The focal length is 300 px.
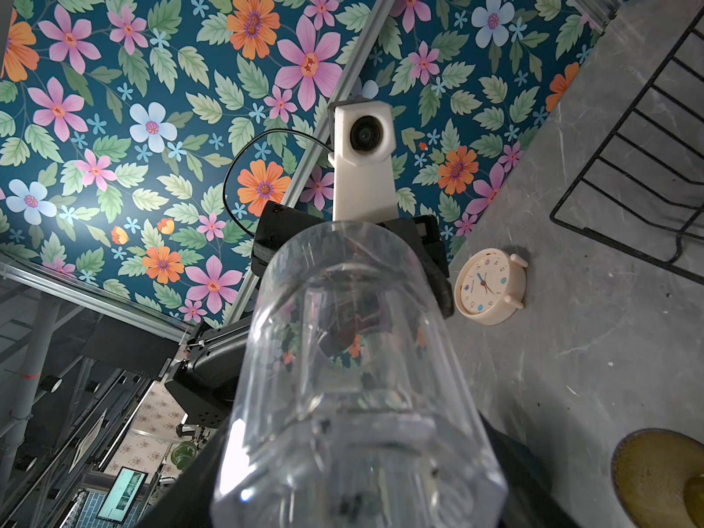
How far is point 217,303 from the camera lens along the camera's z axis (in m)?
0.750

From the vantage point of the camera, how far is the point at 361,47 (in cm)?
55.3

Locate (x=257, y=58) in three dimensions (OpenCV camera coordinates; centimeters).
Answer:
(-18.6, -37.7, 56.9)

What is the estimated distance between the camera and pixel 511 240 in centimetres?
54.9

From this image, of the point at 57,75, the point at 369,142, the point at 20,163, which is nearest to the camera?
the point at 369,142

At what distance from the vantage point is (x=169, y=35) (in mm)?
543

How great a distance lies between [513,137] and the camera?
0.672 metres

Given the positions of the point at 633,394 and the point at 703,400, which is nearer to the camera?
the point at 703,400

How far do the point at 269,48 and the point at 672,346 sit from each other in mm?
727

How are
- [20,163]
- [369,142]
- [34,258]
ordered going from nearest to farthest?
[369,142], [20,163], [34,258]

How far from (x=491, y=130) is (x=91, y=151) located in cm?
85.4

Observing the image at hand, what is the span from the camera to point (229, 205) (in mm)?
665

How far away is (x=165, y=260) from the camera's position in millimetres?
696

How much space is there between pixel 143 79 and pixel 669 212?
85.4 centimetres

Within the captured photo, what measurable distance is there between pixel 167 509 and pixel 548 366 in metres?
0.460

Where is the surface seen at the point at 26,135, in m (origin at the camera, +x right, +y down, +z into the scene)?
(-0.645, -0.238, 0.583)

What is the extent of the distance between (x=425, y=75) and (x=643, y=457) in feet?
2.098

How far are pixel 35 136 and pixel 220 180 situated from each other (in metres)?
0.353

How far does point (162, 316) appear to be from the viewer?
0.741 meters

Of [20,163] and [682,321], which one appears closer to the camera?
[682,321]

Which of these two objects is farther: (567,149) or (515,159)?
(515,159)

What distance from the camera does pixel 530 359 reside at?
1.400 ft

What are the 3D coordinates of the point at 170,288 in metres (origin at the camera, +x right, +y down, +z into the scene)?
(-0.441, 0.055, 0.723)
